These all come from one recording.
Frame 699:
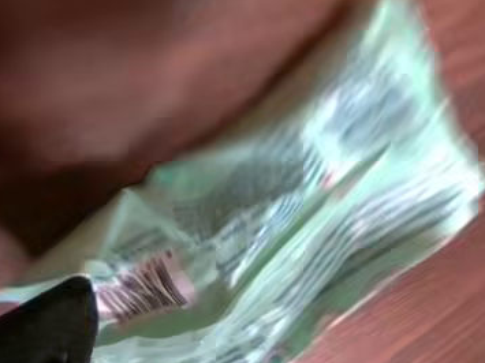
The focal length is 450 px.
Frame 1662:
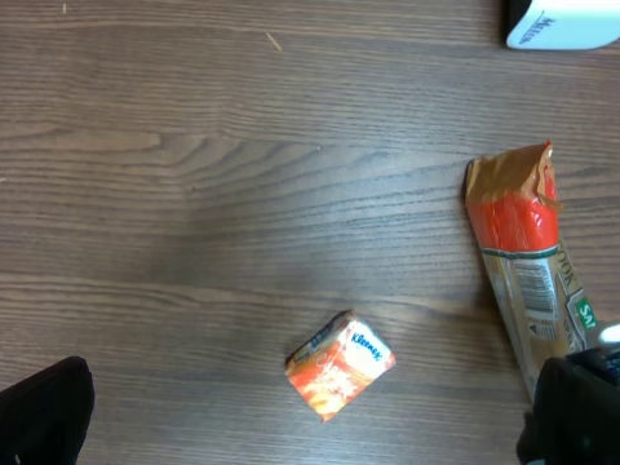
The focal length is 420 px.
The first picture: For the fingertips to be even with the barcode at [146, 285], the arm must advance 2.4 cm.
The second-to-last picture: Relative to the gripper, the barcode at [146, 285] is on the left.
